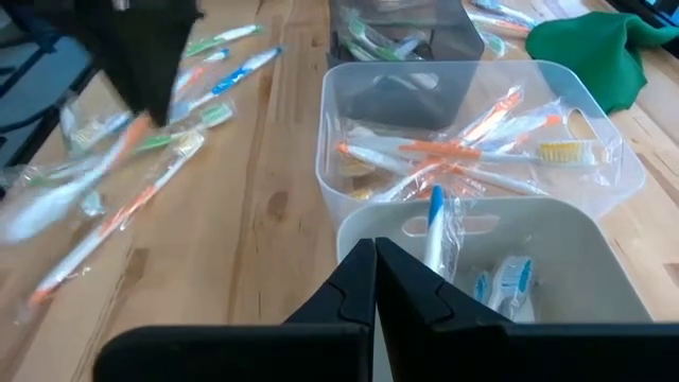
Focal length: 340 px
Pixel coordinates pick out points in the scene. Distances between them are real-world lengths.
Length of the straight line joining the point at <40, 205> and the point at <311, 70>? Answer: about 0.302 m
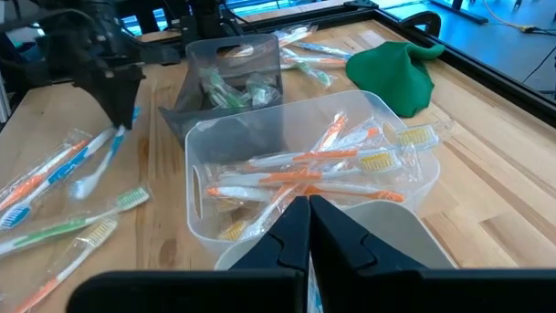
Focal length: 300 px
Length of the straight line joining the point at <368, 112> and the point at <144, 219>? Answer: about 0.264 m
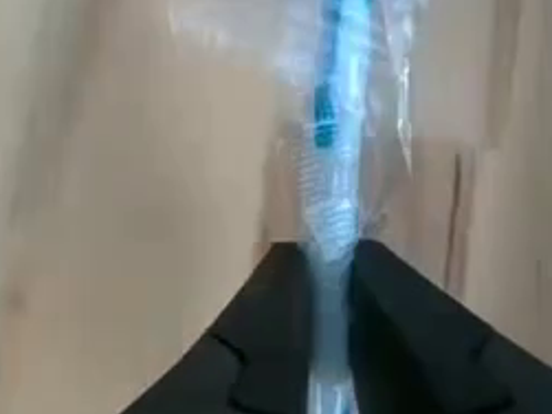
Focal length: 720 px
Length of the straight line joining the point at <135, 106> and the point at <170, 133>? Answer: about 0.009 m
